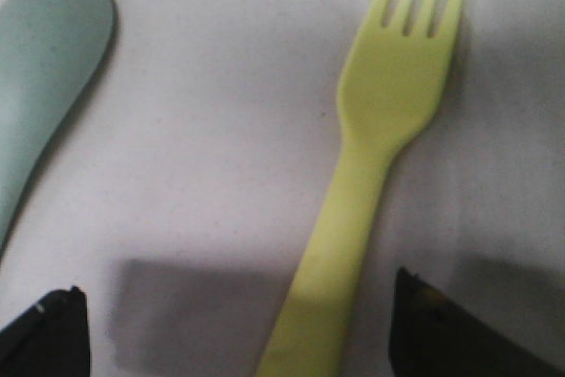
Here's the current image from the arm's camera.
If the teal spoon at pixel [42, 46] tows the fork at pixel [393, 78] behind it, which way is the pair heading in the image, right or left? left
Suppose the picture is spun 180°: on which side of the teal spoon at pixel [42, 46] does the fork at pixel [393, 78] land, right or left? left
